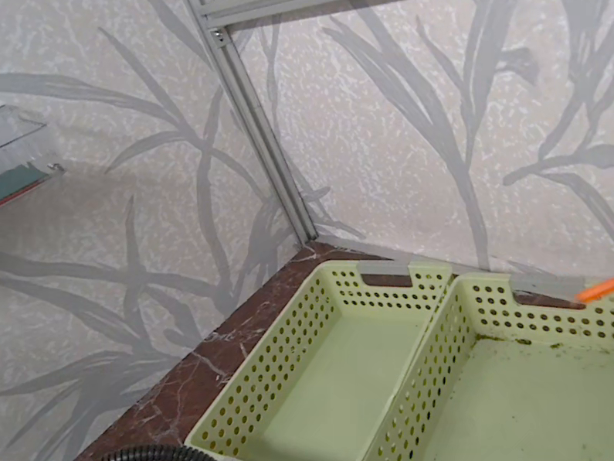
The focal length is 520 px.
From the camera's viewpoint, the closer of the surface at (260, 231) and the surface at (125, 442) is the surface at (125, 442).
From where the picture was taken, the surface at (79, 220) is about 797 mm away.
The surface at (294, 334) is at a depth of 684 mm.
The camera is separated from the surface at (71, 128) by 776 mm.
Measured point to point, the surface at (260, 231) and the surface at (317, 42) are 361 mm apart.
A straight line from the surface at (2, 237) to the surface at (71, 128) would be 159 mm long.
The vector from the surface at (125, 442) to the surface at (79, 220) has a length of 294 mm.
